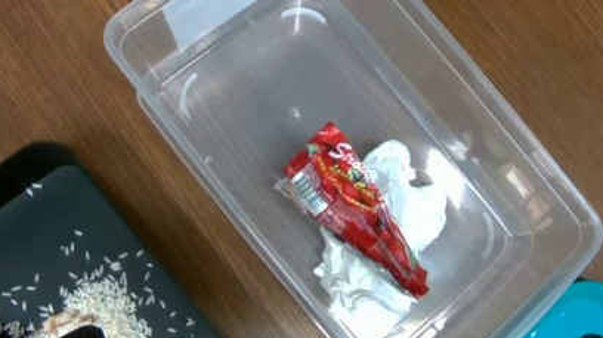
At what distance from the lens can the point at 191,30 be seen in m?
0.372

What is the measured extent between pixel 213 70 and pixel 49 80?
131mm

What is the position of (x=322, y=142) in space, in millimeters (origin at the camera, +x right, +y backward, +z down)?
(16, -338, -18)

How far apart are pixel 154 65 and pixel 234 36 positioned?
7.6 cm

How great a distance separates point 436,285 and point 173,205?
226 millimetres

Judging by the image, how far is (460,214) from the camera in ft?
1.329

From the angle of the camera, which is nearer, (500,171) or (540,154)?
(540,154)

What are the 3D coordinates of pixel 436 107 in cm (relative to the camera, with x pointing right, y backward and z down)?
(11.5, -39.9, -5.2)

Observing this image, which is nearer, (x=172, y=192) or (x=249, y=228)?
(x=249, y=228)

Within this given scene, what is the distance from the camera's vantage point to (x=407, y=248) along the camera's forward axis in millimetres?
326

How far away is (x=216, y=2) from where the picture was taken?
1.187 ft

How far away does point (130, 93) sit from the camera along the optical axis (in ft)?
1.344

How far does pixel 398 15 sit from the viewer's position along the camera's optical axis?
35.3 centimetres

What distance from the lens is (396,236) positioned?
32.7cm

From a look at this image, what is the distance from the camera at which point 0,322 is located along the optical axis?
14.42 inches

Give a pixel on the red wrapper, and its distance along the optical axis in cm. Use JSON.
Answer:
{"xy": [362, 205], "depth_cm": 33.2}

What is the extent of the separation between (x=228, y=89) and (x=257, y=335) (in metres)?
0.203

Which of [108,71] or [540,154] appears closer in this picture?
[540,154]
